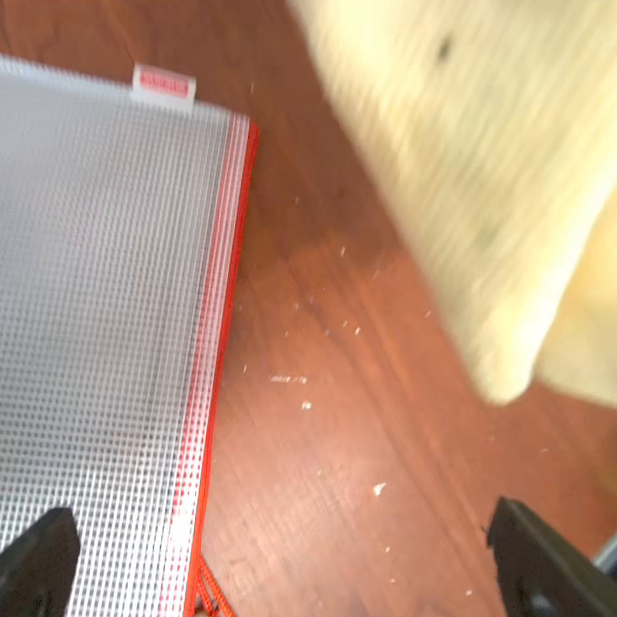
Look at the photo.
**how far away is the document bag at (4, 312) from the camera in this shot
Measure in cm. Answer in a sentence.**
The range from the camera to the document bag is 18.6 cm.

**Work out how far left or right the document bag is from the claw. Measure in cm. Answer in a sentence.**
To be in line with the document bag, the fingertips should slide 12.5 cm left.

